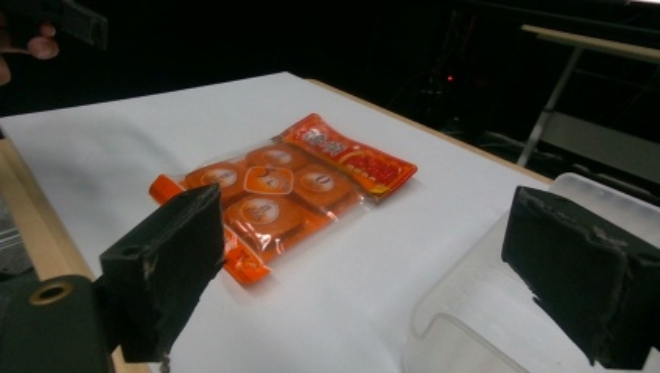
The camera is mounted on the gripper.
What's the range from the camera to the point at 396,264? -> 0.315 m.
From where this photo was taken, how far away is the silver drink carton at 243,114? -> Silver drink carton not found.
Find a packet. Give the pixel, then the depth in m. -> 280,187, 0.354 m
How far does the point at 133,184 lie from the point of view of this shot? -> 0.372 m.
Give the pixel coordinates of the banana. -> Not in frame.
